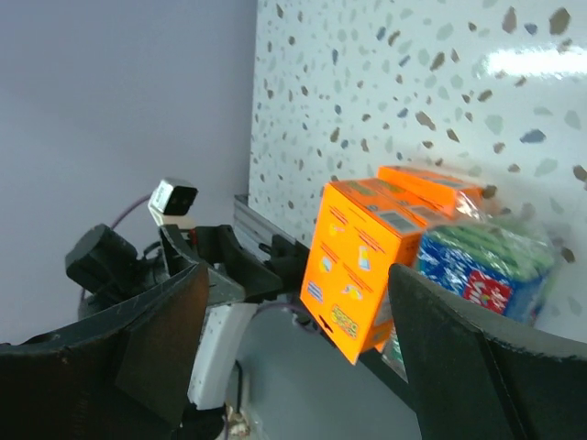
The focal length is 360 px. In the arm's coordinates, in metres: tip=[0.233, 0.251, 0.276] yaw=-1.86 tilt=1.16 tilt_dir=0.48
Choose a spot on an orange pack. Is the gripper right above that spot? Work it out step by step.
Orange pack: at (447, 192)
Where the gripper would land: (519, 231)
Offset right in the picture ≈ -0.074 m
Offset up in the picture ≈ 0.021 m
Picture right, in the arm's axes = (cos(yaw), sin(yaw)) = (cos(-1.86), sin(-1.86)) = (-0.285, -0.958)
Picture up, in the arm's axes = (-sin(yaw), cos(yaw)) = (0.958, -0.285)
Move = offset right × picture right + offset up × picture up = -0.074 × (-0.285, -0.958) + 0.021 × (0.958, -0.285) = (0.041, 0.065) m
New position = tip + move = (0.233, 0.251) + (0.041, 0.065) = (0.274, 0.316) m
Length of the move = √(0.041² + 0.065²) = 0.077 m
Lined up (within 0.02 m)? 0.077 ≥ 0.02, so no
